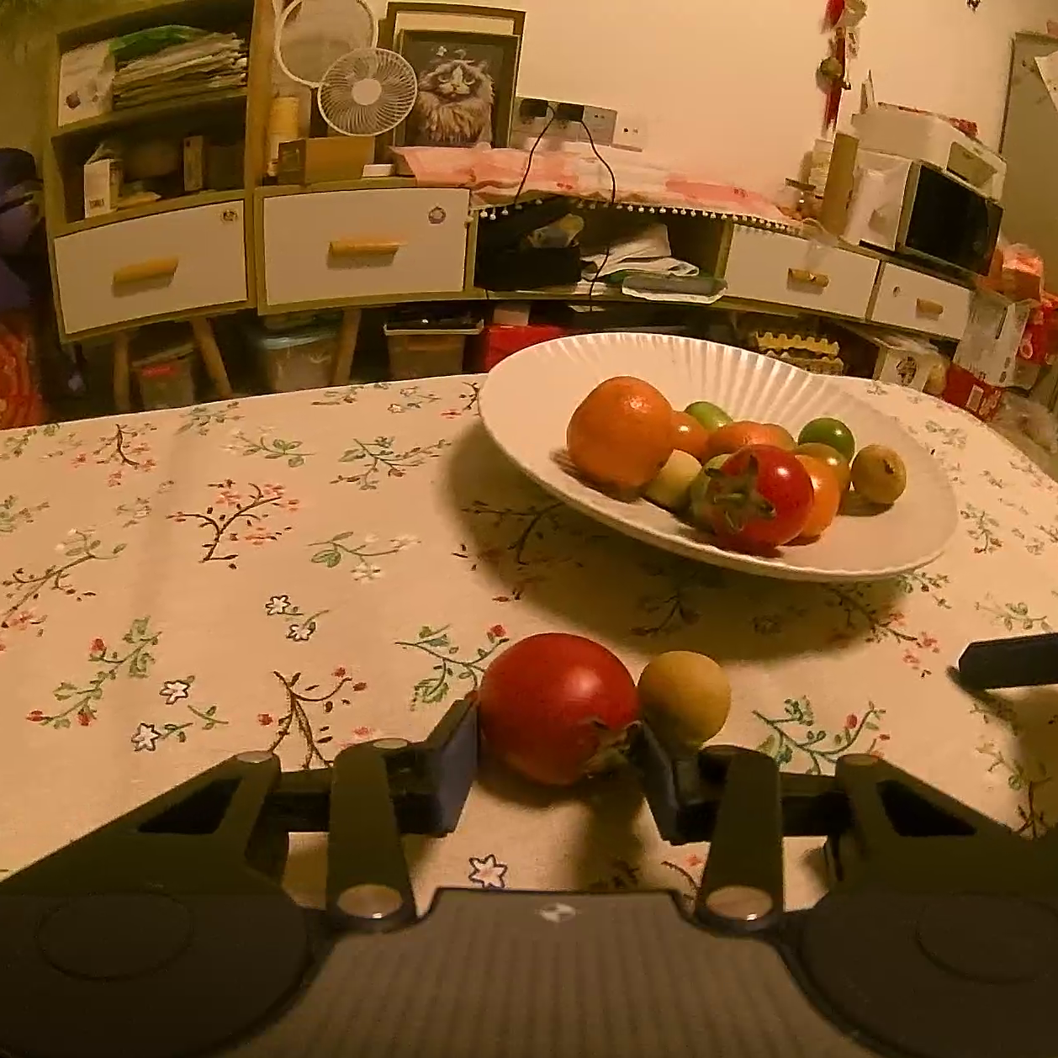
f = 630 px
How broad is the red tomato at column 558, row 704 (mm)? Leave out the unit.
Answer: 36
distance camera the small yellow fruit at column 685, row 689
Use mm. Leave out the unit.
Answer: 158
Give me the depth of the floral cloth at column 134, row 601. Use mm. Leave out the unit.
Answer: 184
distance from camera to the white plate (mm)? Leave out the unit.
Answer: 276
